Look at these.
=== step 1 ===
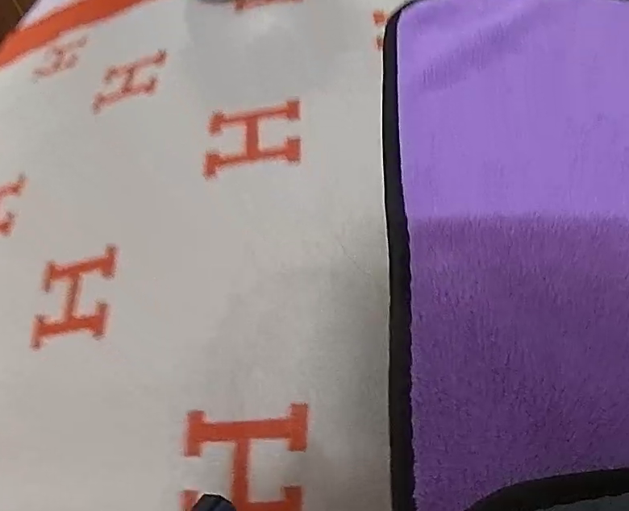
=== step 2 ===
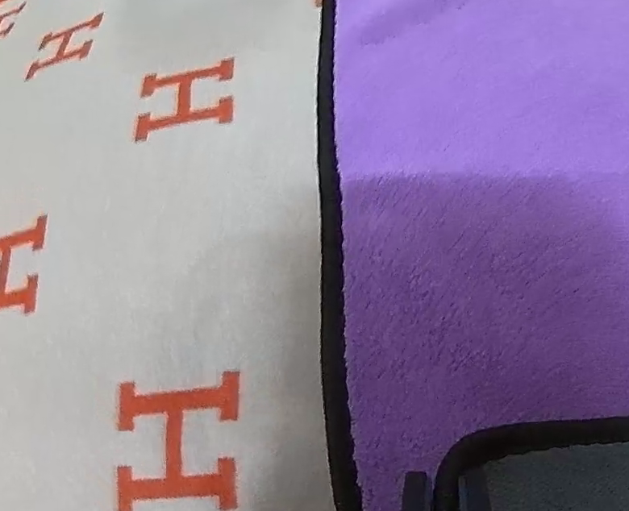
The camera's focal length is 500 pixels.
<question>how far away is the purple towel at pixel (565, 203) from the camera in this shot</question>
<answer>Somewhere near 17.2 cm.</answer>
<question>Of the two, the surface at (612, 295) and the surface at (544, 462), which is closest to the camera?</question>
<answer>Pretty sure it's the surface at (544, 462).</answer>
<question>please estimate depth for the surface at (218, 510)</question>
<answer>Somewhere near 14.2 cm.</answer>
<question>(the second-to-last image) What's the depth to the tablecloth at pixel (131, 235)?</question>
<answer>22.1 cm, roughly.</answer>
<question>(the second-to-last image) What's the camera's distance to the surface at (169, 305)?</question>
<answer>I'd say 19.7 cm.</answer>
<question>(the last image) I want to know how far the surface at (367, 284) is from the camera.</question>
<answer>About 16.5 cm from the camera.</answer>
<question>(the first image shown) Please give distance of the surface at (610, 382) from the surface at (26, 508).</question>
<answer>It comes to 23.9 cm.</answer>
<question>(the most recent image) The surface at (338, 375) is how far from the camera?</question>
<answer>Approximately 15.3 cm.</answer>
